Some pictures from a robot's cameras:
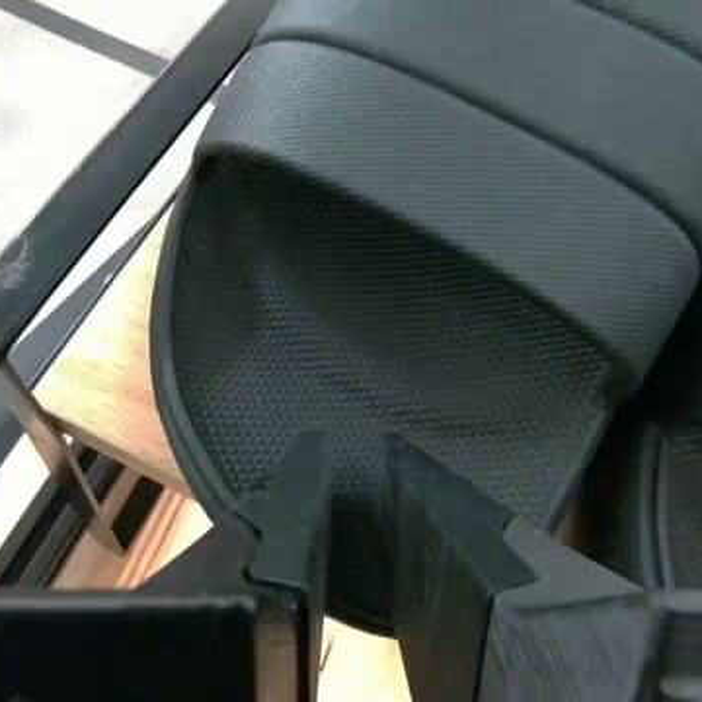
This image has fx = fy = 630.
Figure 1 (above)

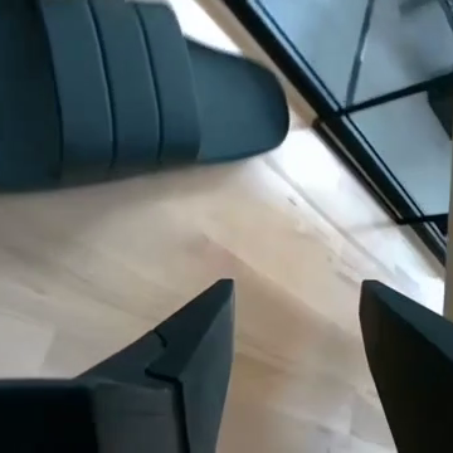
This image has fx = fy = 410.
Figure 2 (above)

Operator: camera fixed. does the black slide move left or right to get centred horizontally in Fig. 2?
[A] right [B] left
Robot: [A]
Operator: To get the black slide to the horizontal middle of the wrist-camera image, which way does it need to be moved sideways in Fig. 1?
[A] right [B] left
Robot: [B]
